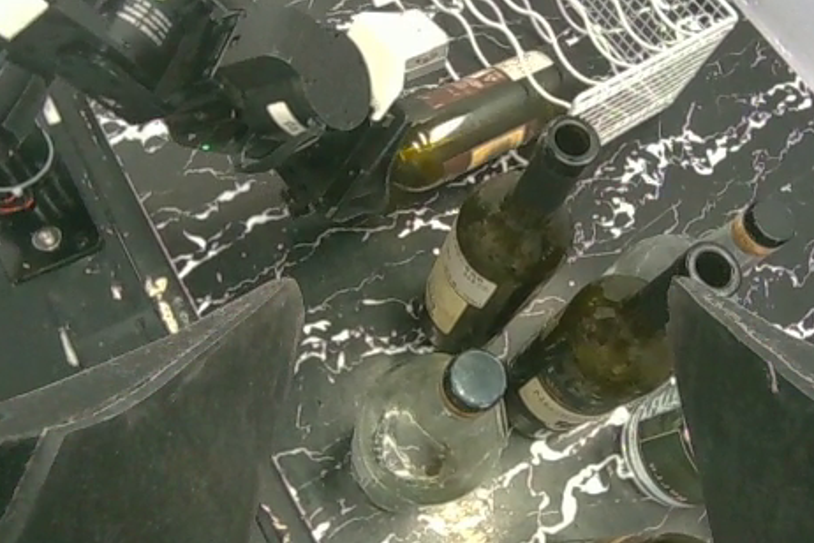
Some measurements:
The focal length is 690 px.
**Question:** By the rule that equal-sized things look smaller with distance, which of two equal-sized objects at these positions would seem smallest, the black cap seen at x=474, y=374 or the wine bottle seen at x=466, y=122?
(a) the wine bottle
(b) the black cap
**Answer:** a

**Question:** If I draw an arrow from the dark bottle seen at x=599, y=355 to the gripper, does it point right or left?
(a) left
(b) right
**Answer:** a

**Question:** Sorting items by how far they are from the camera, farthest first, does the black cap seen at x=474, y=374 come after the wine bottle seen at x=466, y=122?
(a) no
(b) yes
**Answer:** b

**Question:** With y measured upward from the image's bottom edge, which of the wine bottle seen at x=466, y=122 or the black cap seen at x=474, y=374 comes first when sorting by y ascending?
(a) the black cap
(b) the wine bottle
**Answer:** a

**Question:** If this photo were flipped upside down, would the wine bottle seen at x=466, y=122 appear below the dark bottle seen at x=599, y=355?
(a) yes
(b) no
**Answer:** a

